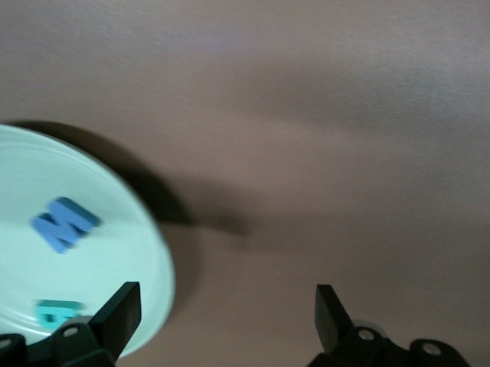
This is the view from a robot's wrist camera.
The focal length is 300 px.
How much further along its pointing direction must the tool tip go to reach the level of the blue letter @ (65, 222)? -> 45 mm
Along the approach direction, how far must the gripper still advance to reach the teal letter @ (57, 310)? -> 71 mm
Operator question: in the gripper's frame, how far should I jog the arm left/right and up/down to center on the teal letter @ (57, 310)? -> left by 145 mm and down by 45 mm
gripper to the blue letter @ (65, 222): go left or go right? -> left
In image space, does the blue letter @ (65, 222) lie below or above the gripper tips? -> above
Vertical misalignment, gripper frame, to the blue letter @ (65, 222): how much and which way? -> up by 34 mm
